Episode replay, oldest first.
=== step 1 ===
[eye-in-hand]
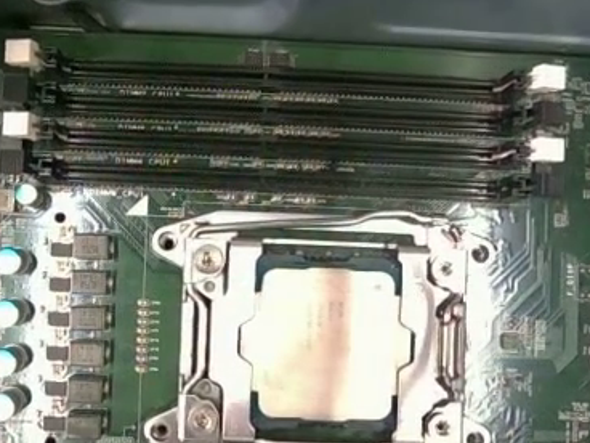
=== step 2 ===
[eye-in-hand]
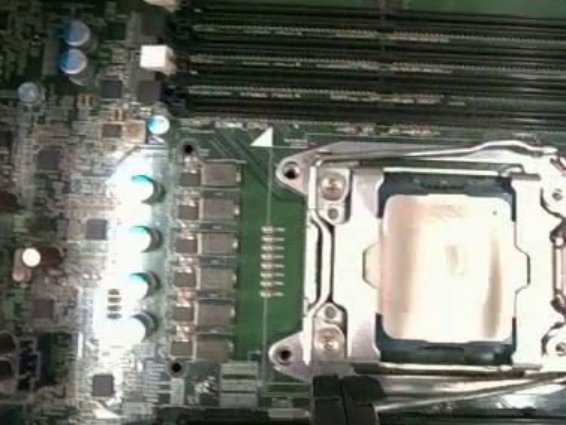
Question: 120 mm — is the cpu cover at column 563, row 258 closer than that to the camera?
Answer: no

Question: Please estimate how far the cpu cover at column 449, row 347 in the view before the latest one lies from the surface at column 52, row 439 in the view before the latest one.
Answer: 119 mm

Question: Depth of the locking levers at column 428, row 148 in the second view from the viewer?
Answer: 182 mm

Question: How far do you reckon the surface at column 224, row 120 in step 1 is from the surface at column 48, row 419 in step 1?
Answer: 102 mm

